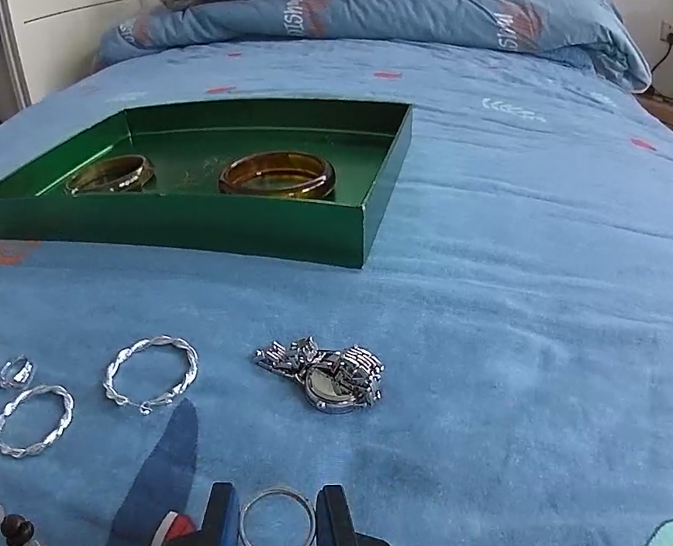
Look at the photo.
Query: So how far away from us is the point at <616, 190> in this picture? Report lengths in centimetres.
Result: Approx. 35.9 centimetres.
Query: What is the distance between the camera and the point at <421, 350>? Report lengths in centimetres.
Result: Approx. 19.2 centimetres.
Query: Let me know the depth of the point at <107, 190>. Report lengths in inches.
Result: Approx. 12.5 inches.
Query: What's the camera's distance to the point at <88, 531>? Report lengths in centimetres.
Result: Approx. 12.3 centimetres.
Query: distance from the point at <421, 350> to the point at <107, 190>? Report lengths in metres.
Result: Approx. 0.255 metres.
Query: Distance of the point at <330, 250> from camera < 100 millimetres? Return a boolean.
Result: False
